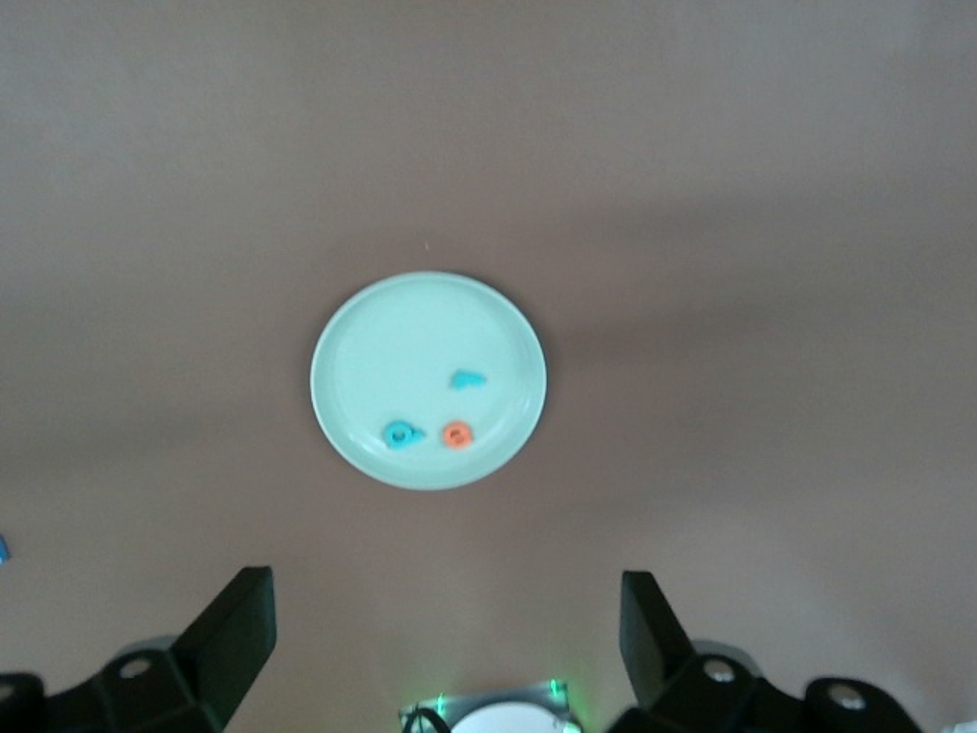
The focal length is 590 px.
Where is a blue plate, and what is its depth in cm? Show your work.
Location: (429, 367)
Edge pixels: (310, 381), (545, 381)
Span in the image = 545 - 310 = 235 px
Actual span ~ 19.8 cm
Distance = focal length * actual span / span in the image = 590 * 19.8 / 235 = 49.7 cm
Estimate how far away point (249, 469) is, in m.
0.539
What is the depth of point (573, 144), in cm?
46.2
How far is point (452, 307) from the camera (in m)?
0.498
